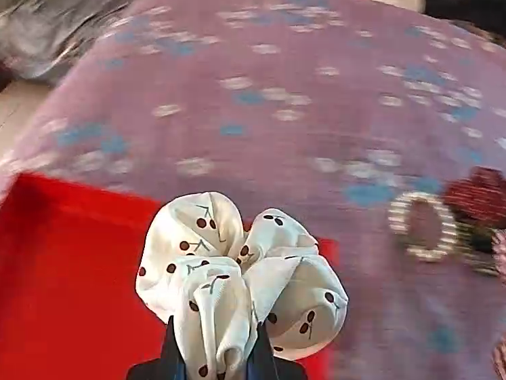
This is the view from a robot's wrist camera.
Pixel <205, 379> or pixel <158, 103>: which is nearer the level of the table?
Pixel <158, 103>.
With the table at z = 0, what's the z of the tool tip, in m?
About 0.134 meters.
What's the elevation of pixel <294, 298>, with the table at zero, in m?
About 0.146 meters.
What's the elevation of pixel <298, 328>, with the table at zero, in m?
About 0.143 meters.
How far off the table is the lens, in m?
About 0.260 meters.
